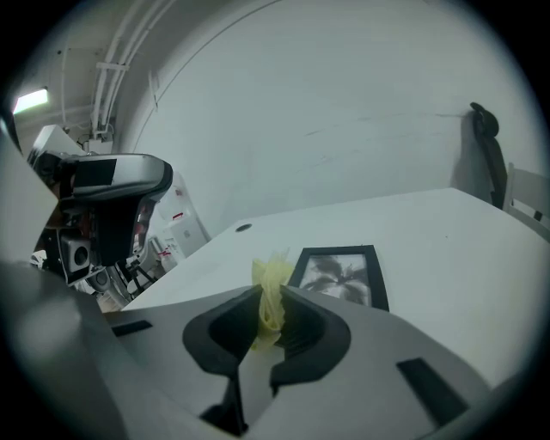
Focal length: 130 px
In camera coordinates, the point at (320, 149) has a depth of 22.6 inches.
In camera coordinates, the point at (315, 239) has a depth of 10.6 inches.
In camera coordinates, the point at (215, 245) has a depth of 16.3 inches.
